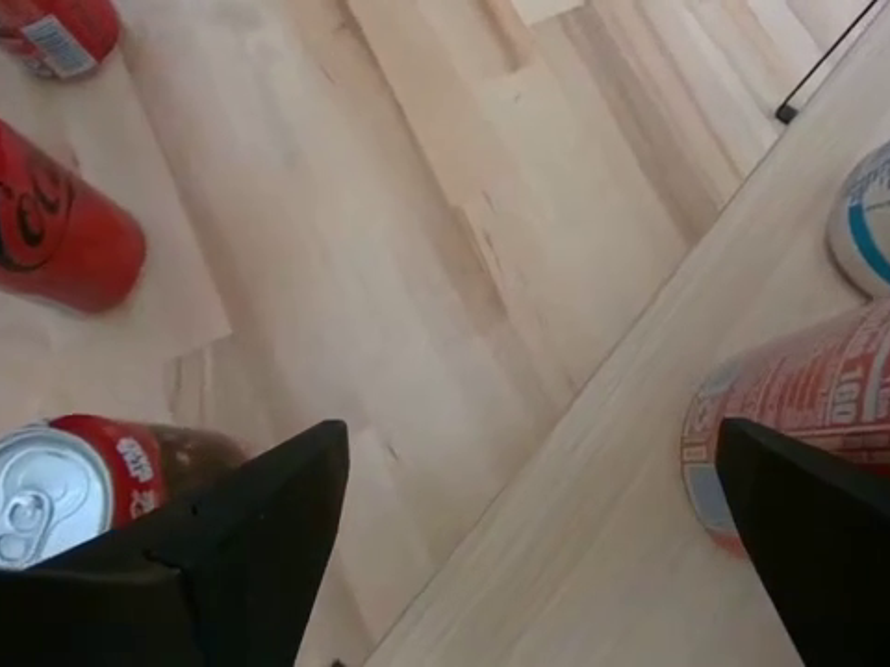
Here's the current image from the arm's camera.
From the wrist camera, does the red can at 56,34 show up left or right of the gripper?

Left.

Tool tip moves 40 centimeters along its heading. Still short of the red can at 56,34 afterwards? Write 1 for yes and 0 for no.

0

